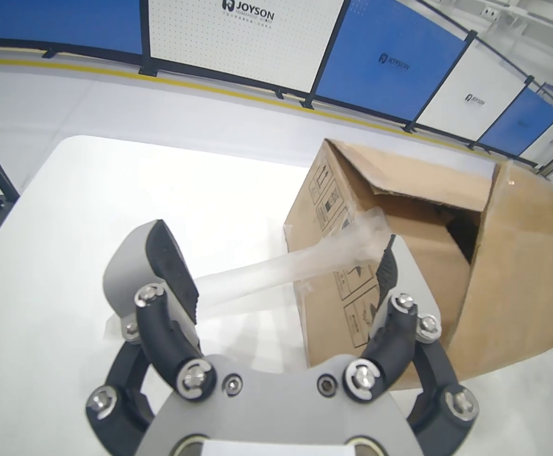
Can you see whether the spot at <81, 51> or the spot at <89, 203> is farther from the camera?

spot at <81, 51>

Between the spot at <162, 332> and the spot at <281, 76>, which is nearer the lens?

spot at <162, 332>

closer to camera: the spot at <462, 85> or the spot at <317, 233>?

spot at <317, 233>

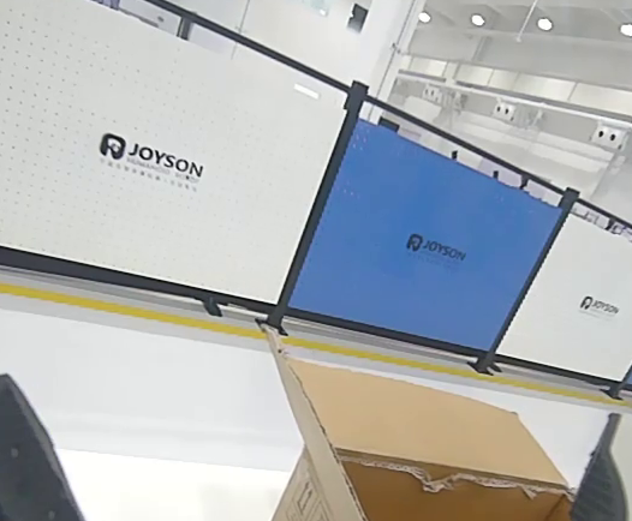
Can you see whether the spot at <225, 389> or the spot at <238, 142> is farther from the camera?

spot at <238, 142>

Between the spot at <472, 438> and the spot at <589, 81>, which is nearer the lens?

spot at <472, 438>

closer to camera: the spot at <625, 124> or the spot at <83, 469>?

spot at <83, 469>

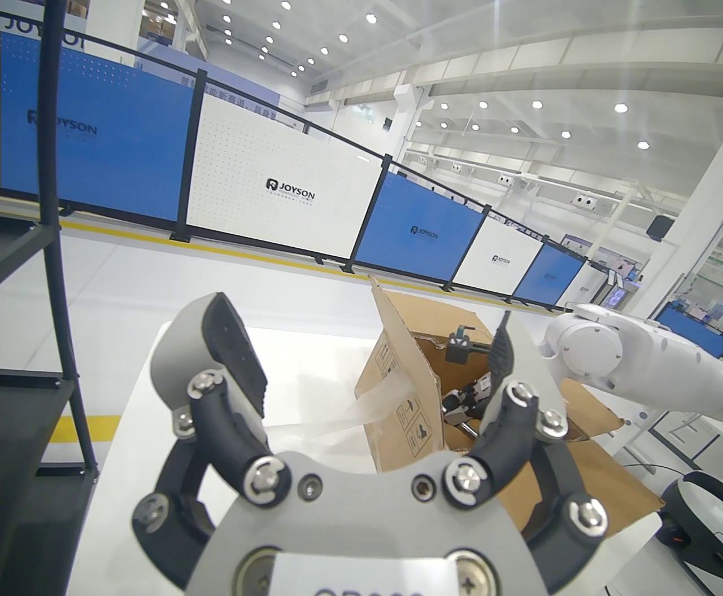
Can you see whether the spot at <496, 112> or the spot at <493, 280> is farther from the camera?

spot at <496, 112>

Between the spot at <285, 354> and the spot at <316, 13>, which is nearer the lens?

spot at <285, 354>

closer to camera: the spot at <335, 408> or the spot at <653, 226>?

spot at <335, 408>

